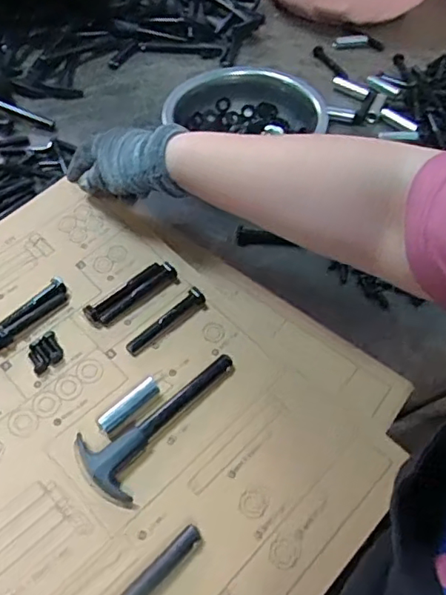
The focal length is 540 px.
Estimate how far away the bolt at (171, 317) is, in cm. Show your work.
Endpoints: (132, 355), (203, 293)
Real span ≈ 7.5 cm
Span in the image = √((203 - 132)² + (355 - 293)²) = 94 px
Distance from the camera = focal length · real span / span in the image = 540 · 7.5 / 94 = 43.1 cm
